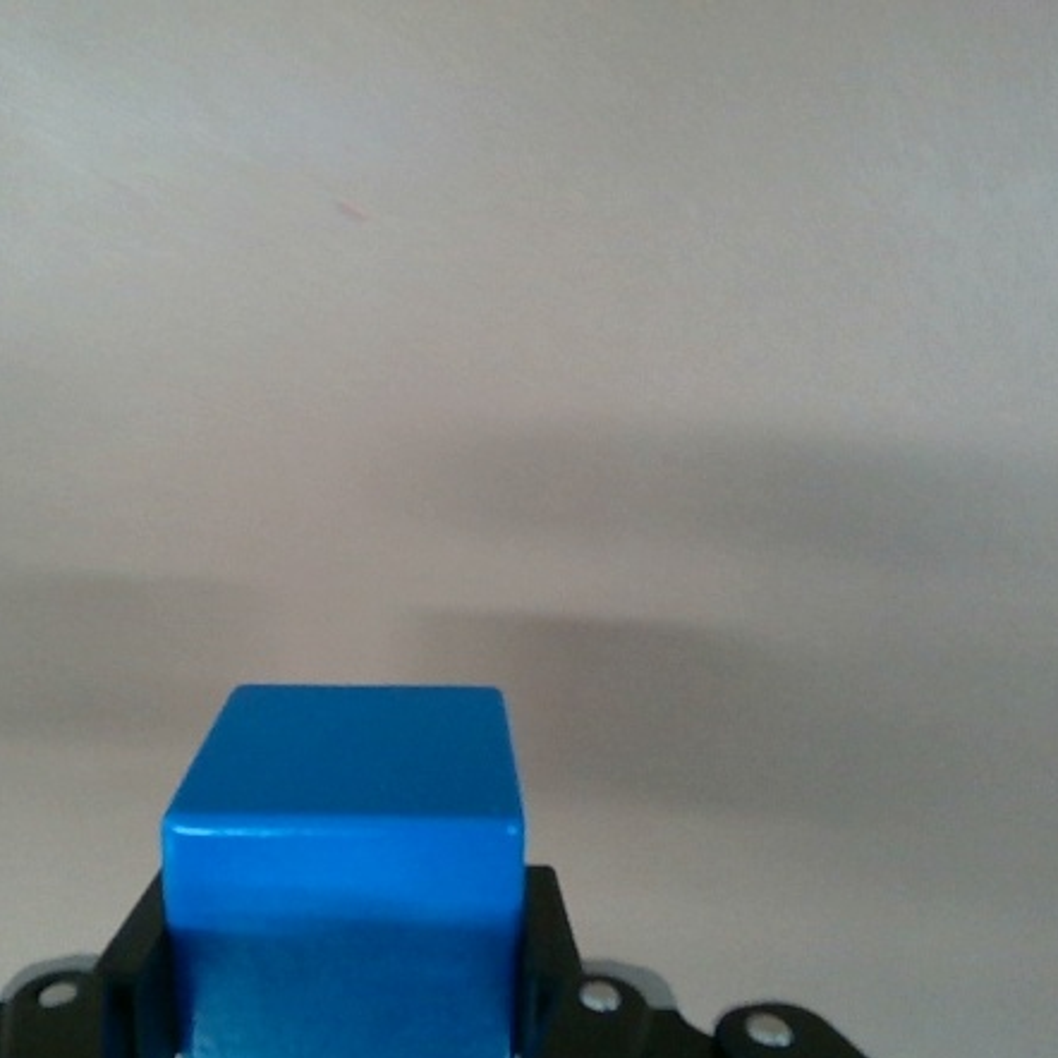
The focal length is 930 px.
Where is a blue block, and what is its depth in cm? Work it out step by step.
Location: (348, 819)
Opposite edges: (166, 897), (523, 897)
Span in the image = 523 - 166 = 357 px
True span ≈ 4.9 cm
Depth = focal length × true span / span in the image = 930 × 4.9 / 357 = 12.8 cm
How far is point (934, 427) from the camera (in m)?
0.261
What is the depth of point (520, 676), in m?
0.288
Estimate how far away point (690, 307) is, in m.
0.253
